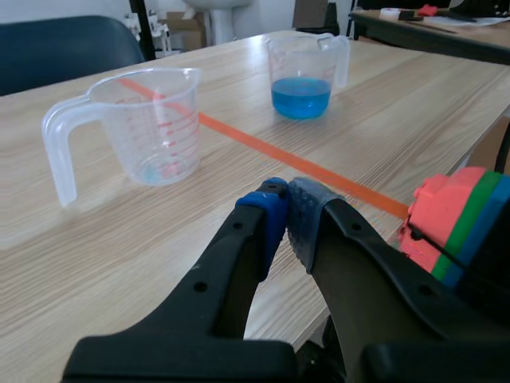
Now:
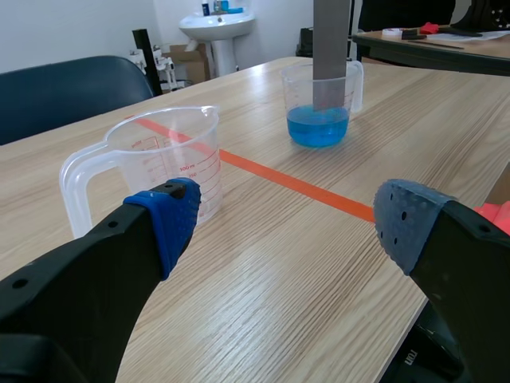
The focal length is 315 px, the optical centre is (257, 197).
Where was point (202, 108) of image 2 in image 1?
[184, 71]
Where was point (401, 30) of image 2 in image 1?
[399, 11]
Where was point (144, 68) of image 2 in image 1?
[139, 33]
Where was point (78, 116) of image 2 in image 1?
[66, 76]
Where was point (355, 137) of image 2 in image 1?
[336, 112]
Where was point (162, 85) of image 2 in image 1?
[157, 53]
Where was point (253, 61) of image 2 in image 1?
[250, 33]
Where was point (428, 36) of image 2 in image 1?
[425, 18]
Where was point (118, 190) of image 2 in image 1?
[102, 146]
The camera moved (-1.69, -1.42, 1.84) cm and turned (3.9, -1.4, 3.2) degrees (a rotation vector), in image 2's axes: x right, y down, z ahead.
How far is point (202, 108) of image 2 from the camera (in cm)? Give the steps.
Match in image 1: (184, 71)
Lens distortion: small
Corrected for the turn = (184, 71) rotated by (-3.9, 1.4, -3.2) degrees = (188, 100)
Disparity in x = 188 - 202 = -14 px
Pixels from centre = 188 - 257 = -69 px
Depth = (focal length × move right - pixels from centre × move ahead) / disparity = (315 × (-1.69) - (-69) × 1.84) / (-14) = (-532.35 - (-126.96)) / (-14) = -405.39 / (-14) = 29.0 cm
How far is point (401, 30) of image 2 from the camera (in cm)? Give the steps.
Match in image 1: (399, 11)
Lens distortion: small
Corrected for the turn = (399, 11) rotated by (-3.9, 1.4, -3.2) degrees = (393, 30)
Disparity in x = 393 - 401 = -8 px, too small to triangulate
Depth ≈ 99.9 cm
